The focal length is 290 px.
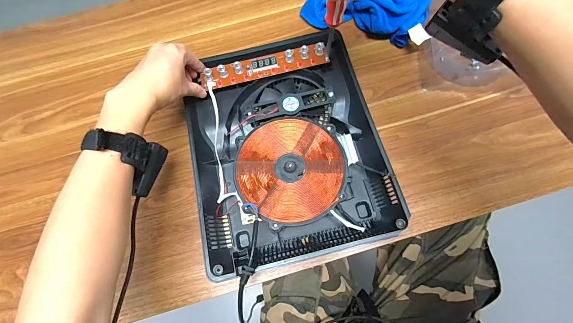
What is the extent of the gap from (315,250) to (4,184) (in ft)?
1.691

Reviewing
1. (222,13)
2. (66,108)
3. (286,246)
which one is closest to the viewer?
(286,246)

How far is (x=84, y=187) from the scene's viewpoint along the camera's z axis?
284mm

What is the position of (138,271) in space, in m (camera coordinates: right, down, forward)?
(-0.218, 0.162, 0.436)

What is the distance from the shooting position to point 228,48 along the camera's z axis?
0.553 m

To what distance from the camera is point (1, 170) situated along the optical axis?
48.4 centimetres

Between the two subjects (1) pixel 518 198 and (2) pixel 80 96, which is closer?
(1) pixel 518 198

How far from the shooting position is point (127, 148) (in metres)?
0.310

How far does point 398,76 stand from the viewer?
20.66 inches

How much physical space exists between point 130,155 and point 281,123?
212 mm

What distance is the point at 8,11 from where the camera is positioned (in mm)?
1722

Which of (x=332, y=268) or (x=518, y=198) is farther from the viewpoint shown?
(x=332, y=268)

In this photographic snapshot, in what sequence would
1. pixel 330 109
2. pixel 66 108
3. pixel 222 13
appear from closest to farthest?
pixel 330 109 < pixel 66 108 < pixel 222 13

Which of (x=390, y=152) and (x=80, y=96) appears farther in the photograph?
(x=80, y=96)

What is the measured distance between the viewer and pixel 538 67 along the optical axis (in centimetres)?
21.7

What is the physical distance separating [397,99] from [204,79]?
329 millimetres

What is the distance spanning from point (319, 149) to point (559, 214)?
0.326m

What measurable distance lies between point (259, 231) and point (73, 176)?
0.233 metres

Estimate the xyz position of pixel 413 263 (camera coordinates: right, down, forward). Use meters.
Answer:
(0.226, 0.180, 0.526)

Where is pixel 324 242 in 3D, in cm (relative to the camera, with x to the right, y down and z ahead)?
(5.5, 11.7, 42.7)

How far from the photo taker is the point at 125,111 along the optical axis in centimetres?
32.7

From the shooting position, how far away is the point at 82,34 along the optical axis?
590 millimetres

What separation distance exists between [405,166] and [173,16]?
530mm
